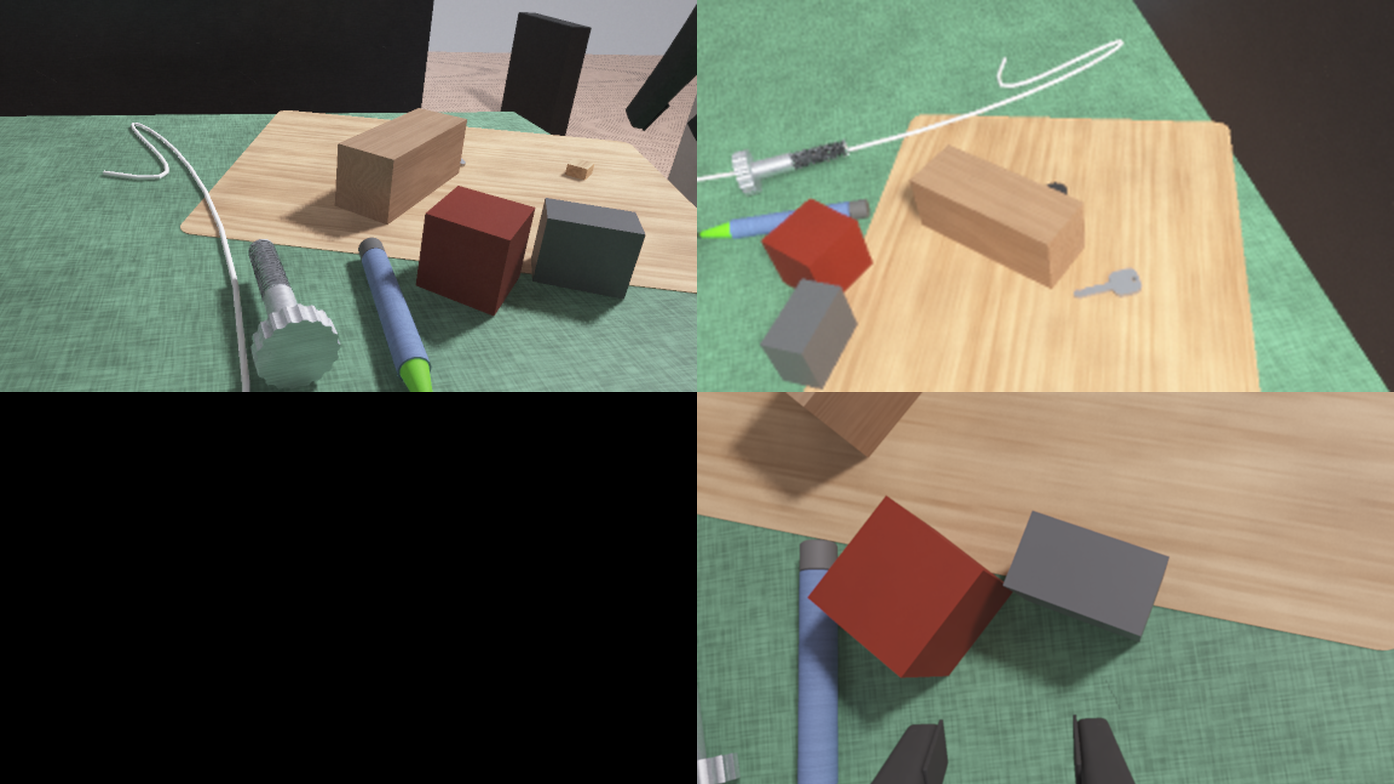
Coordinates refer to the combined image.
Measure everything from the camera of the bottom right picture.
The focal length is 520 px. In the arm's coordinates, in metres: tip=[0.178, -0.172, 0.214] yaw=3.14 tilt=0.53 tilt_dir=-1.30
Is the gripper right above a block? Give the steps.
Block: at (1087, 575)
Spot straight below the gripper: (1073, 703)
Offset right in the picture ≈ 0.012 m
Offset up in the picture ≈ 0.048 m
Picture right, in the arm's axes = (cos(yaw), sin(yaw)) = (cos(3.14), sin(3.14)) = (-1.000, 0.002)
Picture up, in the arm's axes = (-sin(yaw), cos(yaw)) = (-0.002, -1.000)
Move = offset right × picture right + offset up × picture up = 0.012 × (-1.000, 0.002) + 0.048 × (-0.002, -1.000) = (-0.012, -0.048) m
New position = tip + move = (0.178, -0.172) + (-0.012, -0.048) = (0.166, -0.220) m
Length of the move = √((-0.012)² + (-0.048)²) = 0.049 m
Lined up (within 0.02 m)? 0.049 ≥ 0.02, so no
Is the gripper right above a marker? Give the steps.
Marker: at (817, 683)
Spot straight below the gripper: (1073, 703)
Offset right in the picture ≈ -0.111 m
Offset up in the picture ≈ 0.013 m
Picture right, in the arm's axes = (cos(yaw), sin(yaw)) = (cos(3.14), sin(3.14)) = (-1.000, 0.002)
Picture up, in the arm's axes = (-sin(yaw), cos(yaw)) = (-0.002, -1.000)
Move = offset right × picture right + offset up × picture up = -0.111 × (-1.000, 0.002) + 0.013 × (-0.002, -1.000) = (0.111, -0.013) m
New position = tip + move = (0.178, -0.172) + (0.111, -0.013) = (0.289, -0.185) m
Length of the move = √(0.111² + (-0.013)²) = 0.112 m
Lined up (within 0.02 m)? 0.112 ≥ 0.02, so no
